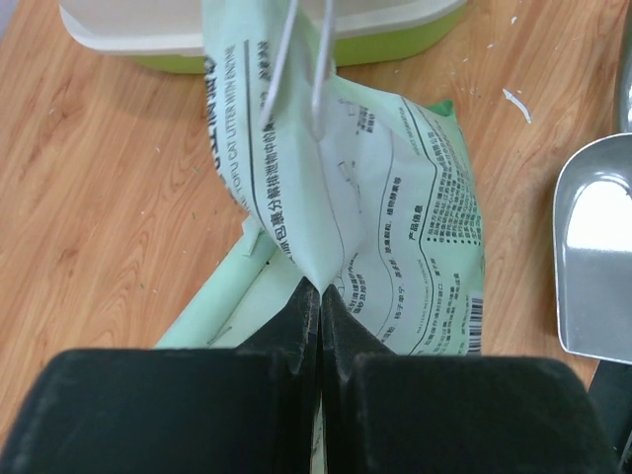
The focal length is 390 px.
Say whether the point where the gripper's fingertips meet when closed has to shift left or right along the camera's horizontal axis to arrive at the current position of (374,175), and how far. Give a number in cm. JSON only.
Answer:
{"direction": "right", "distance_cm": 2.5}

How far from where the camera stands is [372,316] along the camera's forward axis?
0.532 feet

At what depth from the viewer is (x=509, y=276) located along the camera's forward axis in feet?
0.909

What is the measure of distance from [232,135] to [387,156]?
83 mm

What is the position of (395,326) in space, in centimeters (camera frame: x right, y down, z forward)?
(3.2, 3.8, 17.0)

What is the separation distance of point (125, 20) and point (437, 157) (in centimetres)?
25.4

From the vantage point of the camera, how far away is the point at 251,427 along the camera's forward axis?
0.103ft

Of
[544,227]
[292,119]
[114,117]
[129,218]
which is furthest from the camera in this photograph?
[114,117]

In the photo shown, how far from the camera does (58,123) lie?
42.8cm

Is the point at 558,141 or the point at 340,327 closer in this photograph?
the point at 340,327

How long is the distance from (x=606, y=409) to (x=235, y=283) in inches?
10.45

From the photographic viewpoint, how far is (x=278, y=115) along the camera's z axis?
11.5 cm

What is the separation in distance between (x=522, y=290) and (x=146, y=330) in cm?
32.2

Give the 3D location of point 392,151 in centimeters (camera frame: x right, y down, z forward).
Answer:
(3.3, -4.2, 18.1)

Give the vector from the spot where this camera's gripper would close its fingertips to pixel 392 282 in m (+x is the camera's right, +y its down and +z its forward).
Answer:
(0.032, 0.000, 0.020)

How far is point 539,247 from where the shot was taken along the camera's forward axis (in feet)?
0.900

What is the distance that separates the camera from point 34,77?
0.449 meters

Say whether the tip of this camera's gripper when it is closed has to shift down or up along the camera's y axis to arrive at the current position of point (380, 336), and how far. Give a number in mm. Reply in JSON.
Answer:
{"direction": "down", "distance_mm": 23}

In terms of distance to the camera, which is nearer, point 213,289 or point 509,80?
point 213,289

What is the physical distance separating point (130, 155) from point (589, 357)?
1.419 feet

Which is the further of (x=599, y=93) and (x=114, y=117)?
(x=114, y=117)

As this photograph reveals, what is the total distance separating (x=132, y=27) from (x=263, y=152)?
25.2 centimetres

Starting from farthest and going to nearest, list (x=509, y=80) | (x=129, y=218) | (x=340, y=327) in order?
(x=129, y=218)
(x=509, y=80)
(x=340, y=327)

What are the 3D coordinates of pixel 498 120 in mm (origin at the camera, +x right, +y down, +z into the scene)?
(135, -92, 294)

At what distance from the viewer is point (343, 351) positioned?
80 millimetres

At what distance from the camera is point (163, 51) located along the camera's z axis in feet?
0.957

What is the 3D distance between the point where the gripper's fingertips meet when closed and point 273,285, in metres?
0.019
